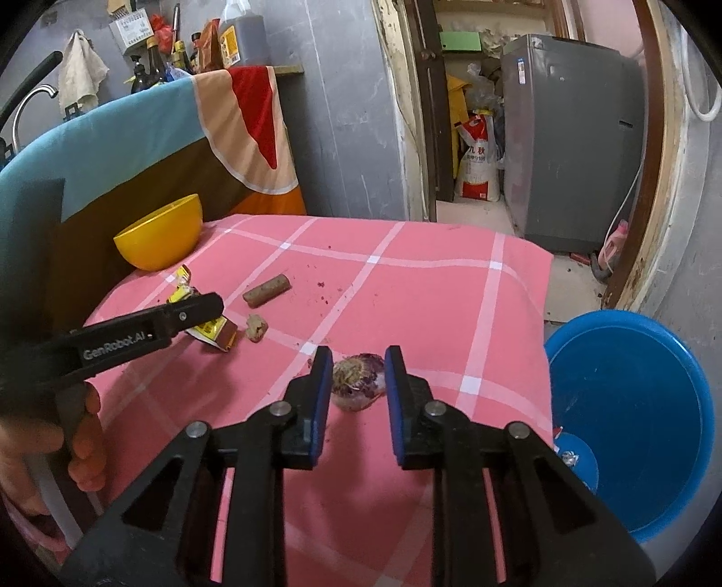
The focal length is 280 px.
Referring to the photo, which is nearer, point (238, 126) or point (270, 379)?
point (270, 379)

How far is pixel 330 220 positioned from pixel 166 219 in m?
0.198

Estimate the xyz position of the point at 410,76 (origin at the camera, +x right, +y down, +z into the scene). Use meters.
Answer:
(0.118, -0.455, 0.466)

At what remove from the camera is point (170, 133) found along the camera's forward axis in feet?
0.968

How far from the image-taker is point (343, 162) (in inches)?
25.43

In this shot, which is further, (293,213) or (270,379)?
(293,213)

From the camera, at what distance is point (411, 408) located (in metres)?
0.078

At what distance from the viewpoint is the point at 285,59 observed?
491 millimetres

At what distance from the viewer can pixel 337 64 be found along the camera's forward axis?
1.559 ft

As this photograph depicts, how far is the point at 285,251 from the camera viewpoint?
0.922 ft

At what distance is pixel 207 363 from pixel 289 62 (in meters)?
0.682

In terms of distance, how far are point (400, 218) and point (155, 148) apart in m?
0.580

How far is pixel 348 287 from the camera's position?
22.0 cm

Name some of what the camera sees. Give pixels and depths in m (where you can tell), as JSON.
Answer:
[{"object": "packet", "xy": [212, 328], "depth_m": 0.175}, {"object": "brown stick", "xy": [266, 290], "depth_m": 0.222}, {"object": "small brown chunk", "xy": [257, 328], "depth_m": 0.192}, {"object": "blue bucket", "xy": [632, 416]}, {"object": "yellow bowl", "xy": [158, 239], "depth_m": 0.263}, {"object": "purple onion scrap", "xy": [361, 379], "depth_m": 0.130}]

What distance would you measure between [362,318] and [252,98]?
0.466 meters

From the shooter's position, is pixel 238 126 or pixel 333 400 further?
pixel 238 126

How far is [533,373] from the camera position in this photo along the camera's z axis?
0.127 m

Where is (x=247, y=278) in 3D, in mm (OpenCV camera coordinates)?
(-105, -8, 255)
